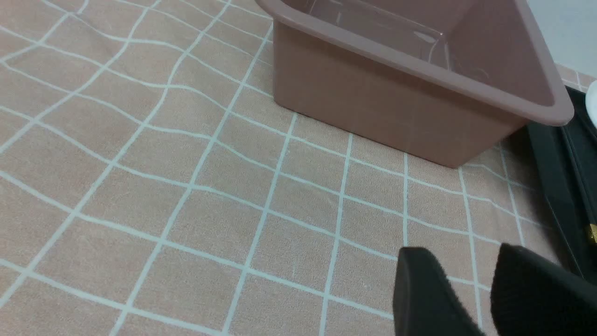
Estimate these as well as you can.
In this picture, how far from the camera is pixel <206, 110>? 303 millimeters
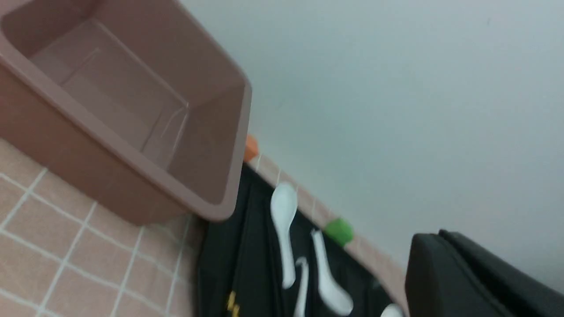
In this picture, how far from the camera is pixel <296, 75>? 588 millimeters
